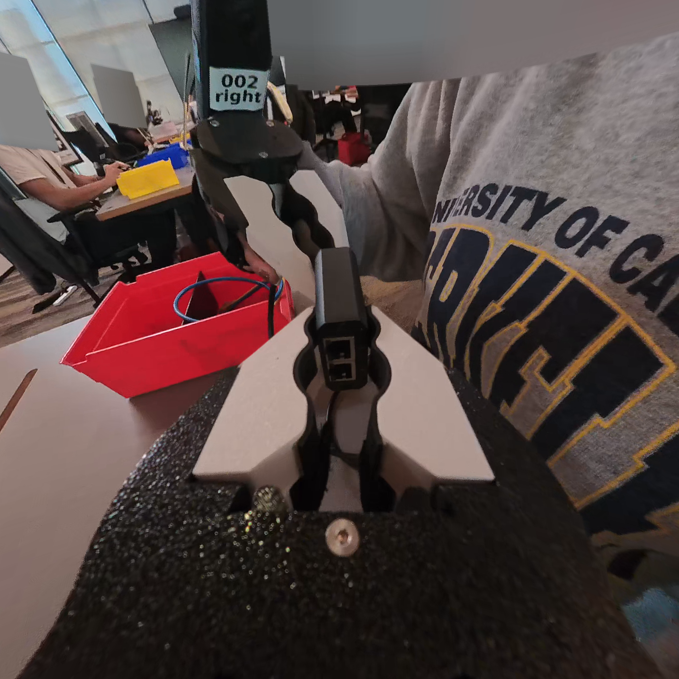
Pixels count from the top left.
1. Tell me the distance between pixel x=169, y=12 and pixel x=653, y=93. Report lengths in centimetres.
672.6
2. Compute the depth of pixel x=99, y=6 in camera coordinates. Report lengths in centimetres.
411.7
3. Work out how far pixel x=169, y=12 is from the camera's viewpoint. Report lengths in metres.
4.174
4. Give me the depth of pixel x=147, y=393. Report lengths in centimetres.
44.2
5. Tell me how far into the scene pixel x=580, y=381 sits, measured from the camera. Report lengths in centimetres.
14.7
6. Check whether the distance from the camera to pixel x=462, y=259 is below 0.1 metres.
no
